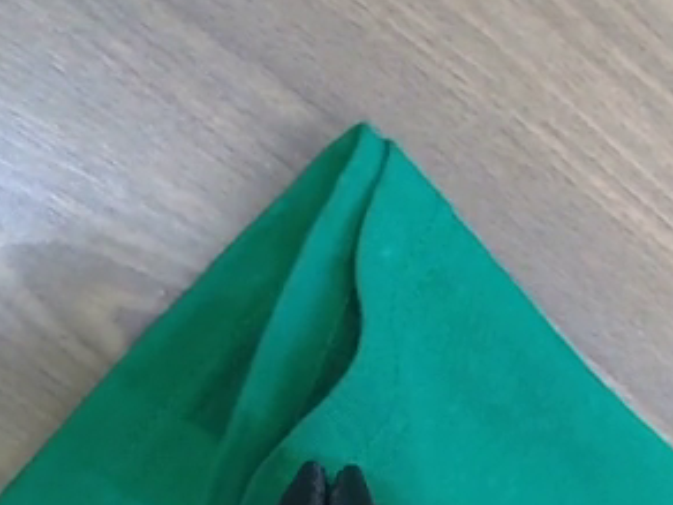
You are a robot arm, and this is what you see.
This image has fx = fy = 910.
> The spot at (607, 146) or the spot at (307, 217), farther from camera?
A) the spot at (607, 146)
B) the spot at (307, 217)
A
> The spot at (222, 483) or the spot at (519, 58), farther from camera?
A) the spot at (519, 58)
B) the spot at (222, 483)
A
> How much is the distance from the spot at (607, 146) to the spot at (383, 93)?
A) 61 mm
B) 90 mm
A
